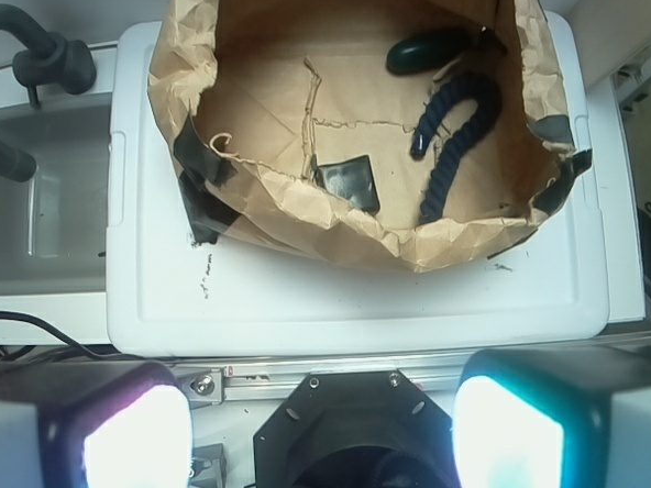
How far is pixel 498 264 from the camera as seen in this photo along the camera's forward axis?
29.3 cm

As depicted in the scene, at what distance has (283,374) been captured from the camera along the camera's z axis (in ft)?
0.935

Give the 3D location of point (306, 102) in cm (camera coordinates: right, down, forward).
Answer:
(-1.6, -12.1, 31.0)

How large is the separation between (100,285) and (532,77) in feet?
1.170

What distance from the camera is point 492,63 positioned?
29.7cm

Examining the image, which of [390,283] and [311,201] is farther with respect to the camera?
[390,283]

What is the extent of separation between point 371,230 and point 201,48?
0.141m

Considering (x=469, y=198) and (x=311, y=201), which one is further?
(x=469, y=198)

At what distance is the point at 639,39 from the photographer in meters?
0.236

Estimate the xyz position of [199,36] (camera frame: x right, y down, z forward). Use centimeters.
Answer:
(-7.1, -11.8, 20.0)

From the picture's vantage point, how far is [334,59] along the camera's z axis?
1.035 feet

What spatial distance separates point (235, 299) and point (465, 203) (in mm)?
200

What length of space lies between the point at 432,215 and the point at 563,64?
0.588 ft

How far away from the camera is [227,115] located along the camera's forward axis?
1.006 feet

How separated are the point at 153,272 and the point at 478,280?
0.264m

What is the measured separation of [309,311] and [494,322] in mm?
147

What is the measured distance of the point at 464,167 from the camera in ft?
0.982

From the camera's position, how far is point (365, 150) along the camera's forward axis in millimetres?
307

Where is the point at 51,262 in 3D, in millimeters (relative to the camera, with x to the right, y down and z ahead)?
(-255, 16, 315)

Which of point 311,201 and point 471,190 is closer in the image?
point 311,201

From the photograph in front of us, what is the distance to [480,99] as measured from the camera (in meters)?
0.300
